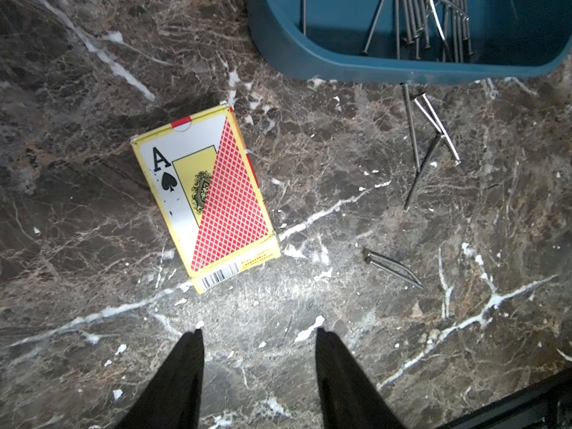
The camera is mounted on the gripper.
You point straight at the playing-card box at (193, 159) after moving 43 mm left and 32 mm up.
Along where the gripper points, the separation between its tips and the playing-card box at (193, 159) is 98 mm.
